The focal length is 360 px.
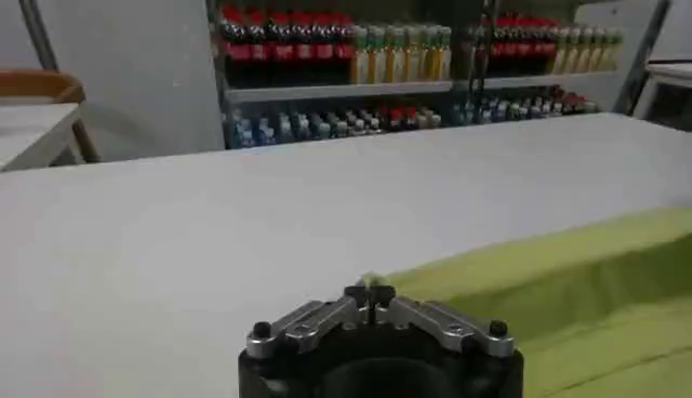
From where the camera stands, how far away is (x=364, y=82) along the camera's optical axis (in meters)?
1.35

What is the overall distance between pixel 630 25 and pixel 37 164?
9.345 ft

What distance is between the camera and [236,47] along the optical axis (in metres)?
1.15

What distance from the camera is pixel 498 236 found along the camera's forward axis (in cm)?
37.6

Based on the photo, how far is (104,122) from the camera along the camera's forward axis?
160.5cm

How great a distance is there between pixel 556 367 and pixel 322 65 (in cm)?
123.2

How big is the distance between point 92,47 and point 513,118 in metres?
1.86

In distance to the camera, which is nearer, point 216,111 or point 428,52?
point 428,52

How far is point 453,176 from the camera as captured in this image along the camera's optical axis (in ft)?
1.65

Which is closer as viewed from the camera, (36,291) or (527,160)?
(36,291)

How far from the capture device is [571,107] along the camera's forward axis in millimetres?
1763

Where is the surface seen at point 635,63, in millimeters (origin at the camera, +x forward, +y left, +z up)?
(2282, -1857, 903)

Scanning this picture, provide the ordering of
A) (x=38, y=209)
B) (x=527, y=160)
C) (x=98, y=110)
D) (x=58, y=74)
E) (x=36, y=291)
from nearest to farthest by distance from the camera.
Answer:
1. (x=36, y=291)
2. (x=38, y=209)
3. (x=527, y=160)
4. (x=58, y=74)
5. (x=98, y=110)

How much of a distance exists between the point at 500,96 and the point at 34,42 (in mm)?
2028

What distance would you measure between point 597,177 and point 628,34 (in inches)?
90.97

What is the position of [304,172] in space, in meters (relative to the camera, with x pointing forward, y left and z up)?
(0.499, 0.060, 0.043)

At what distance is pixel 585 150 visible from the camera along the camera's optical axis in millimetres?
611

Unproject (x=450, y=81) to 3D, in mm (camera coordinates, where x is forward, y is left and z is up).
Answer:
(1466, -425, 502)

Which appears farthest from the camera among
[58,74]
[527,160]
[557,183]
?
[58,74]

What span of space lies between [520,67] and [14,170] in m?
1.76

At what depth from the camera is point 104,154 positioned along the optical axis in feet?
5.46

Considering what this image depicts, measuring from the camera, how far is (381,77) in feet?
4.46
